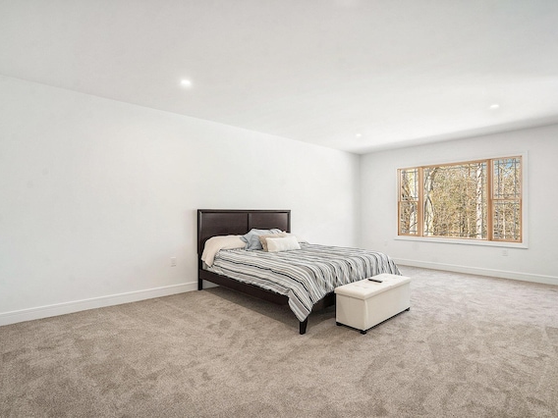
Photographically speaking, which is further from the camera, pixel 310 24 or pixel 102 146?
pixel 102 146

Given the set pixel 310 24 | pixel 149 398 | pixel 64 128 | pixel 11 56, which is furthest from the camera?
pixel 64 128

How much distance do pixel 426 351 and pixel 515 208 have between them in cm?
431

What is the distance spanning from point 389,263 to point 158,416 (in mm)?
3344

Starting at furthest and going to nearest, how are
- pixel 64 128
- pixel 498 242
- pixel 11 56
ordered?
1. pixel 498 242
2. pixel 64 128
3. pixel 11 56

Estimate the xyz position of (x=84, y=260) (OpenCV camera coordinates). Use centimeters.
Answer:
(-234, 62, 377)

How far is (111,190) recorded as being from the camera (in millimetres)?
3981

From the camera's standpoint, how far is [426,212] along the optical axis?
6713 mm

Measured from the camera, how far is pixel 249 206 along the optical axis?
5494 millimetres

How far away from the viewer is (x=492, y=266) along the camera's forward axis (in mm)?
5712

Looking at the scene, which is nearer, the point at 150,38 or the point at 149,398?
the point at 149,398

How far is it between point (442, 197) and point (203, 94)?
5182 millimetres

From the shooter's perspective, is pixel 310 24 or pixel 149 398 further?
pixel 310 24

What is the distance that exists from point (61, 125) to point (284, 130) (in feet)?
10.6

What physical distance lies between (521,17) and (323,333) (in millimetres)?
3030

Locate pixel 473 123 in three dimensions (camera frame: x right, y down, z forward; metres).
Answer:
(3.08, -1.37, 4.99)

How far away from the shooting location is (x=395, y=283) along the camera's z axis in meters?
3.47

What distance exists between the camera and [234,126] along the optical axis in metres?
5.26

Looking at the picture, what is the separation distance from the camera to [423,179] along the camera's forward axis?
676 cm

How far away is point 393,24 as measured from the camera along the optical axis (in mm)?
2374

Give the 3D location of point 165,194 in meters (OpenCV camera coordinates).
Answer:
(-1.62, -0.20, 4.48)

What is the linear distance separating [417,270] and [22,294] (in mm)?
6254

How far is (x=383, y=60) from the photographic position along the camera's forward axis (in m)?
2.95
